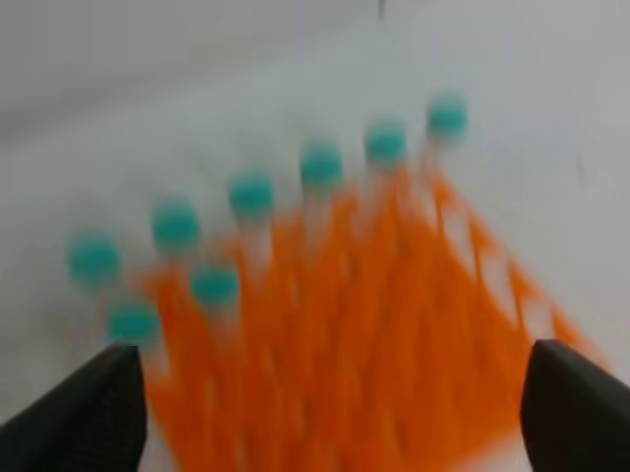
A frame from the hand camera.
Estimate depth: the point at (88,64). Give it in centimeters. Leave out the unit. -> 42.9
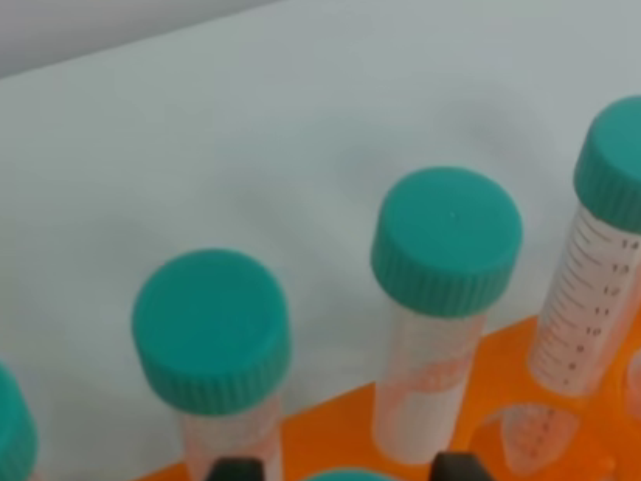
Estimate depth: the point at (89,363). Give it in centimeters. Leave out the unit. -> 28.2
